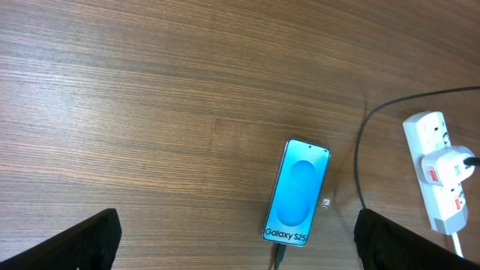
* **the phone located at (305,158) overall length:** 144 mm.
